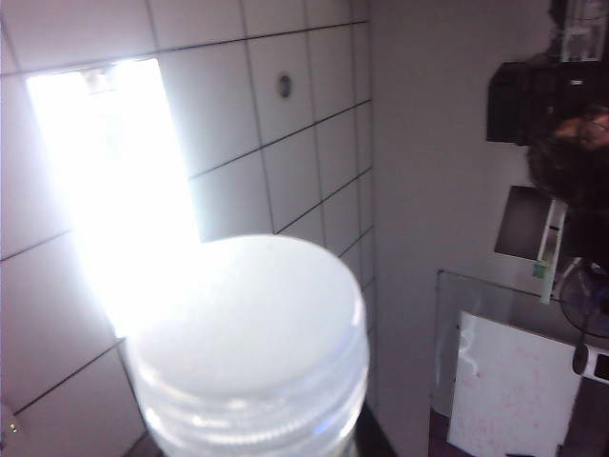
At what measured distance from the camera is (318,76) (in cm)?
275.1

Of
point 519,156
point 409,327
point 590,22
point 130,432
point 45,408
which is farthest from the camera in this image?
point 409,327

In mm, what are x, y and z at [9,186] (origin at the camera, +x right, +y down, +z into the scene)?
(-1020, -139, 1471)

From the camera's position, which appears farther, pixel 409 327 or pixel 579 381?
pixel 409 327

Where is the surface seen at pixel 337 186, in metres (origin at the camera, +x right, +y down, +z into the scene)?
(0.203, -0.305, 3.211)

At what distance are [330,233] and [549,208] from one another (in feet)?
4.95

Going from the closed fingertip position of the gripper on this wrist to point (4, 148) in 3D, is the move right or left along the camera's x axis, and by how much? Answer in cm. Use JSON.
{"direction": "left", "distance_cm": 100.6}

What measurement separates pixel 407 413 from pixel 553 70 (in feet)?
10.81

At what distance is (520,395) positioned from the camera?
11.156ft

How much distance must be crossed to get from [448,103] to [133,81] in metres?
2.16

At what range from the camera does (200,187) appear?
217.0 cm

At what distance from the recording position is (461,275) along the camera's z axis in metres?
3.47

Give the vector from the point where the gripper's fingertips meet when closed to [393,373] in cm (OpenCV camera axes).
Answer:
(82.4, 139.5, 414.6)

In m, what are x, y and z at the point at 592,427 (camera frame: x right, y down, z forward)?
(2.044, 1.447, 3.124)

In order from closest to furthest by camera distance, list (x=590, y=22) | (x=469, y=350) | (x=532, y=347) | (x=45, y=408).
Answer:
(x=45, y=408) < (x=590, y=22) < (x=532, y=347) < (x=469, y=350)

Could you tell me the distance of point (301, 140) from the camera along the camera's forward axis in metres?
2.75

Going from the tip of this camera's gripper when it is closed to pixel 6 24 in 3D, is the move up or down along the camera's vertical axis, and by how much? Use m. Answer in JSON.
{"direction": "up", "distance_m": 0.688}

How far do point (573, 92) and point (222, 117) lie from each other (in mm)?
1992

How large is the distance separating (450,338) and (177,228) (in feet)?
8.67

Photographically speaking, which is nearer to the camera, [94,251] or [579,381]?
[94,251]

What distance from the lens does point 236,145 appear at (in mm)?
2306

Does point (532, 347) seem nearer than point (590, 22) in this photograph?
No

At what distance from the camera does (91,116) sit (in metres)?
1.65

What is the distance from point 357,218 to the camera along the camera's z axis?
355.3cm

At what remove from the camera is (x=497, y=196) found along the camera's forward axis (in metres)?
3.11

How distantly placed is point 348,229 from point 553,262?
1464 millimetres

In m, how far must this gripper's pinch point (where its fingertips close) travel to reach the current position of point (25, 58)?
1.75
